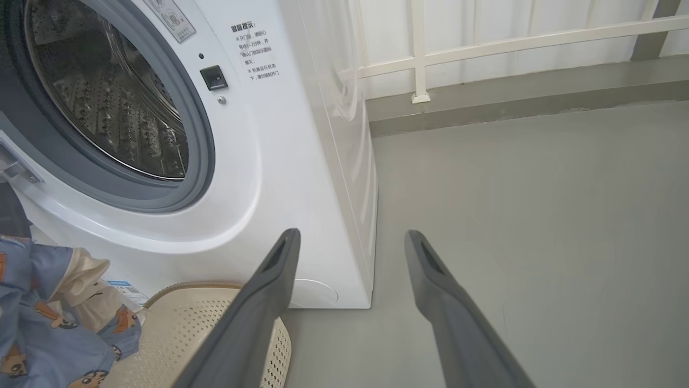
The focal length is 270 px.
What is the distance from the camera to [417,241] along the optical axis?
9.5 cm

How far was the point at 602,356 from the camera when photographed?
1.203 ft

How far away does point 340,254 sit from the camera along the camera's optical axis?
394 millimetres

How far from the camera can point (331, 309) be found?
0.535 meters

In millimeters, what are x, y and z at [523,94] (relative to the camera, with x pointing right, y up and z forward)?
(638, 359, 931)

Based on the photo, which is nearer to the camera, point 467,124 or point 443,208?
point 443,208

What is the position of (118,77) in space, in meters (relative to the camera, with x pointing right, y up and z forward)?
(-0.494, 0.258, 0.561)

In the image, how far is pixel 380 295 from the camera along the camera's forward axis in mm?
532

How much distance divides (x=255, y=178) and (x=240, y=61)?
13.7 centimetres

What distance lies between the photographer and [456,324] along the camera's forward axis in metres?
0.065

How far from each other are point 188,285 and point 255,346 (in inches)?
20.61

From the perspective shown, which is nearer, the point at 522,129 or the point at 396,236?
the point at 396,236

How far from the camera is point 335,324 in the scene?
1.670 ft

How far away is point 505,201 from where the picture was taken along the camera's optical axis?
2.139ft

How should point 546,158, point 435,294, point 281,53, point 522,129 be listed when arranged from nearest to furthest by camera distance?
1. point 435,294
2. point 281,53
3. point 546,158
4. point 522,129

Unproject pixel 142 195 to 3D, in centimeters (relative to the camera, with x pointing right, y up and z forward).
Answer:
(-31.6, -0.1, 40.9)

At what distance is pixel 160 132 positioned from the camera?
60.3 centimetres

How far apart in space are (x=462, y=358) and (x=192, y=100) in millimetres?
326

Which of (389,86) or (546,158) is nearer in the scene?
(546,158)

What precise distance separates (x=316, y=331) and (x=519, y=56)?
1.204 metres

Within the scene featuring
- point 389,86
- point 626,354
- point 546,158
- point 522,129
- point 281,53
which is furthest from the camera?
point 389,86

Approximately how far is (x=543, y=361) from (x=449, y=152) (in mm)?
630

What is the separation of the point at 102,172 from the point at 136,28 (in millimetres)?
290
